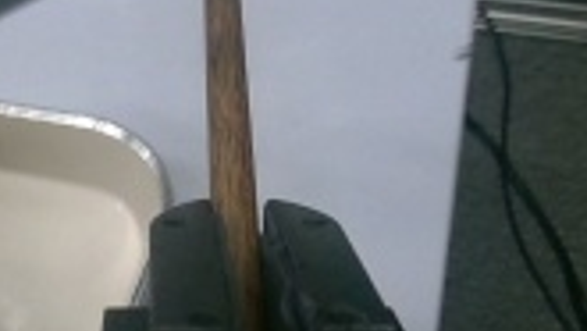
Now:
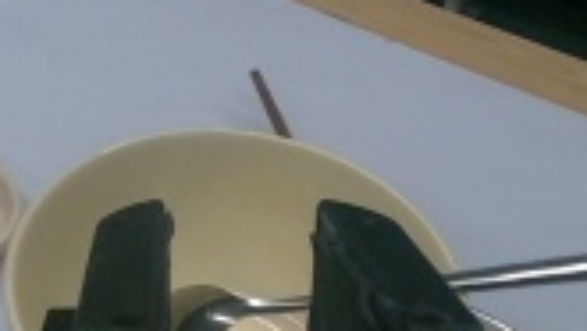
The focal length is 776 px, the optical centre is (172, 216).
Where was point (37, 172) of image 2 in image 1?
out of view
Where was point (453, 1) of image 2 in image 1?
out of view
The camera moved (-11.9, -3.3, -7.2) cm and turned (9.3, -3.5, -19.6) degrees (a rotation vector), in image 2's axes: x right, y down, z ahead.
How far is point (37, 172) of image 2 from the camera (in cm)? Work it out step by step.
Match in image 1: out of view, so can't triangulate
Estimated depth ≈ 32.8 cm
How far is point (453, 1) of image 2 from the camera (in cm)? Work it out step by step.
Match in image 1: out of view, so can't triangulate
Estimated depth ≈ 166.5 cm
